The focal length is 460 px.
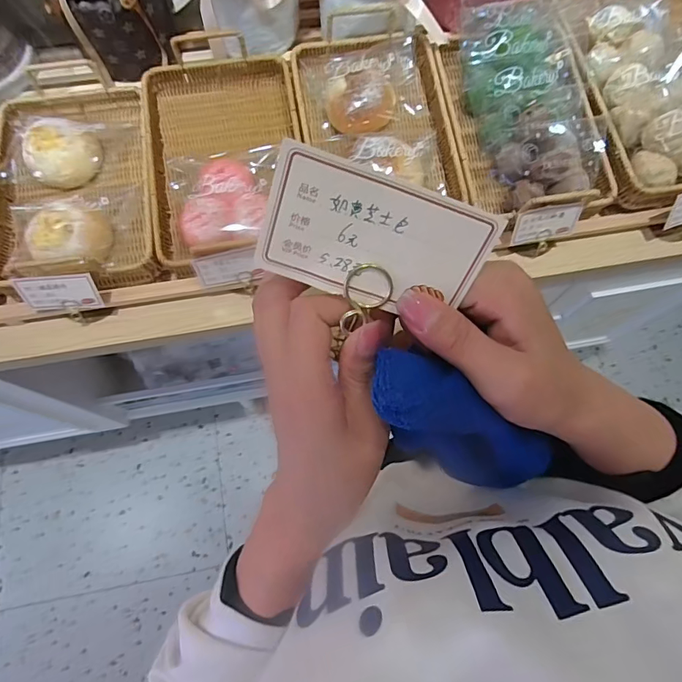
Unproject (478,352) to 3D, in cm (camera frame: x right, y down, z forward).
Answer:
(5.8, 0.5, 19.3)

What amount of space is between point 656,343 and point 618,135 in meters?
1.089

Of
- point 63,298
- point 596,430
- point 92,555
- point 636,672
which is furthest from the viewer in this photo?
point 92,555

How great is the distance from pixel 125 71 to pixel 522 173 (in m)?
0.596

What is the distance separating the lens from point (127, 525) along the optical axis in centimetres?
126.9

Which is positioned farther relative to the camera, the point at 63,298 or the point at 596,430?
the point at 63,298

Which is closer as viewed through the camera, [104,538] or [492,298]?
[492,298]

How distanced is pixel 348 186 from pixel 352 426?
0.341ft

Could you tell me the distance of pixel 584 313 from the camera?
143.7cm

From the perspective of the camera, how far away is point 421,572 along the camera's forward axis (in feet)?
0.637

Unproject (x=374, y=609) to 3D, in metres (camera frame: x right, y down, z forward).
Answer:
(0.013, 0.108, 0.185)

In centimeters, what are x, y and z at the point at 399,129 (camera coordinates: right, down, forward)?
(8.4, -30.7, 66.4)

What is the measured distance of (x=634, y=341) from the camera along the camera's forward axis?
146.0 centimetres

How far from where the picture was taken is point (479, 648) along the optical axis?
16.1cm

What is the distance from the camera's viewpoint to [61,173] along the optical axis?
61.1 centimetres

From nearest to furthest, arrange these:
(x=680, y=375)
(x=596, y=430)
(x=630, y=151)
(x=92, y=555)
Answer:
(x=596, y=430) < (x=630, y=151) < (x=92, y=555) < (x=680, y=375)

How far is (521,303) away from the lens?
0.193m

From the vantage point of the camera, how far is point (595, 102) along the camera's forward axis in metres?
0.647

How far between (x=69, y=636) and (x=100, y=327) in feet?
3.330

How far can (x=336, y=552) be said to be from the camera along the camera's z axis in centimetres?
22.6

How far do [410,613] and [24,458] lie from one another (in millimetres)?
1467

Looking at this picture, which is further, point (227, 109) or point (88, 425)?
point (88, 425)

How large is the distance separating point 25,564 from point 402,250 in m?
1.485
